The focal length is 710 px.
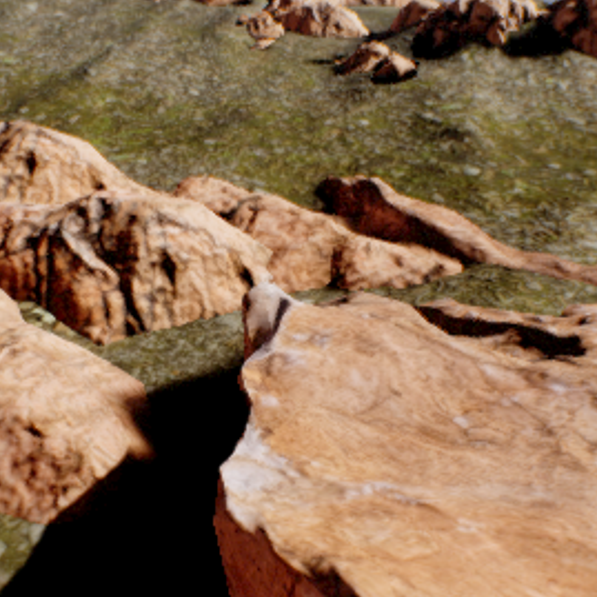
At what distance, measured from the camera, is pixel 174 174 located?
193ft

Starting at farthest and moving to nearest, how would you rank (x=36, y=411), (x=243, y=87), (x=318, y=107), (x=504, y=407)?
(x=243, y=87) > (x=318, y=107) > (x=36, y=411) > (x=504, y=407)

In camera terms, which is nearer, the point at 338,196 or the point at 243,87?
the point at 338,196

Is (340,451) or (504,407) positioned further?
(504,407)

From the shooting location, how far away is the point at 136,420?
30.7 m

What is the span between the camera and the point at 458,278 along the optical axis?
42.6 metres

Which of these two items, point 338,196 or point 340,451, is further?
point 338,196

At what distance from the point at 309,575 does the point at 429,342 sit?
572 inches

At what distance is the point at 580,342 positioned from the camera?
95.8 feet

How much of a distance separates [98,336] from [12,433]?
1036 cm

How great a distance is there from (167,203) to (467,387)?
2370 cm

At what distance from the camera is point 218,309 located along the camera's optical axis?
40.6m

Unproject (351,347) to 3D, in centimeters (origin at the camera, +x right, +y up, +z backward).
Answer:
(185, -181, -2589)

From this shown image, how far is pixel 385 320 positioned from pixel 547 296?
16272mm

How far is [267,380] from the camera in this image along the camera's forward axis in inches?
950

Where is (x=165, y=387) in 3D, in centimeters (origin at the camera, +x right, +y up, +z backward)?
(-655, -436, -3394)

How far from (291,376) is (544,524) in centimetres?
1045

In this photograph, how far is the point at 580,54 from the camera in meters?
76.6

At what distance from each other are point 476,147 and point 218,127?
24.0 m

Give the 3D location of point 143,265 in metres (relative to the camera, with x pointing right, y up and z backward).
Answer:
(-8.71, 1.79, -38.95)

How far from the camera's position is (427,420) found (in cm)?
2323

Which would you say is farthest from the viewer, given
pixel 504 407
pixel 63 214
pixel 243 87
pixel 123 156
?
pixel 243 87

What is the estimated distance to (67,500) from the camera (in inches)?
1026
